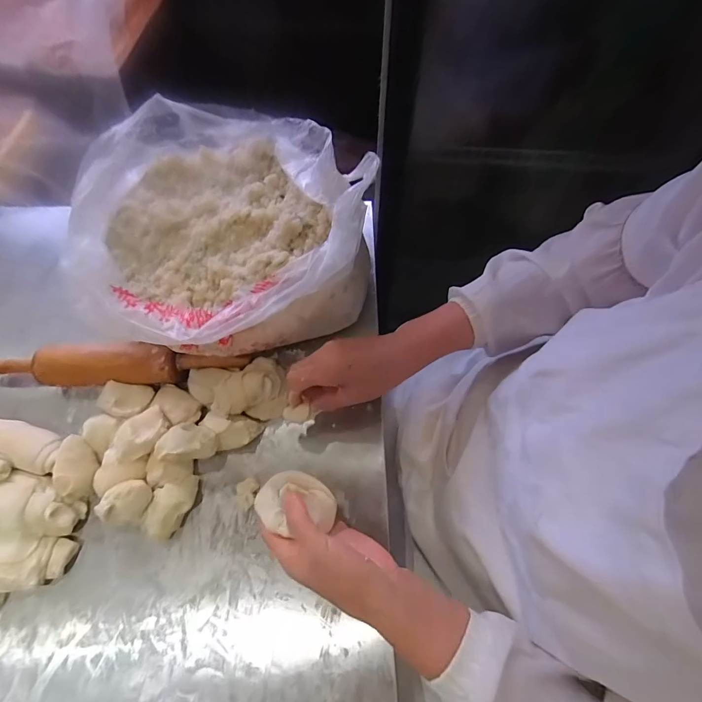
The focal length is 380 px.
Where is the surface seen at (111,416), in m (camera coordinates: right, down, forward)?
(-0.284, 0.078, 0.450)

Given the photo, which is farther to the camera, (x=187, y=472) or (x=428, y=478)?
(x=428, y=478)

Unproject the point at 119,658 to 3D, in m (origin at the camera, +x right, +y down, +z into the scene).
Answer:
(-0.228, 0.304, 0.374)

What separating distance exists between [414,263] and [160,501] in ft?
2.823

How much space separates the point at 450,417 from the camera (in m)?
0.476

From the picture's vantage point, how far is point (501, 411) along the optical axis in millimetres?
372

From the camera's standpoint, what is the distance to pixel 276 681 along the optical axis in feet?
1.210

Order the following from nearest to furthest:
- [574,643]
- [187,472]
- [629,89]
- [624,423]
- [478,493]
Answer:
1. [624,423]
2. [574,643]
3. [478,493]
4. [187,472]
5. [629,89]

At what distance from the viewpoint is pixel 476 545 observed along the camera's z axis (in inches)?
14.98

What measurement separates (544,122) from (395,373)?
734mm

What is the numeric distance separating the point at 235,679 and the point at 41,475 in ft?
0.992

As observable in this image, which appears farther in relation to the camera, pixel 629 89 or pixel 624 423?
pixel 629 89

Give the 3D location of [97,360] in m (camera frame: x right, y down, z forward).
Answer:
(-0.298, 0.011, 0.446)

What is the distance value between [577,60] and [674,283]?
0.738 metres

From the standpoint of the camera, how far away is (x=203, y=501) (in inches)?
17.26

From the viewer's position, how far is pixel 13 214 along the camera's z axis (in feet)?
2.025

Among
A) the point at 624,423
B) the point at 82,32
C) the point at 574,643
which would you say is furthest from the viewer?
the point at 82,32

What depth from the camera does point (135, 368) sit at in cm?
45.2

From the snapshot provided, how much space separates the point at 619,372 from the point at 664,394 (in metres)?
0.037

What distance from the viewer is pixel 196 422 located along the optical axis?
457 millimetres

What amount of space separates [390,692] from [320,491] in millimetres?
201

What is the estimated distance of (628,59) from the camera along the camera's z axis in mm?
671
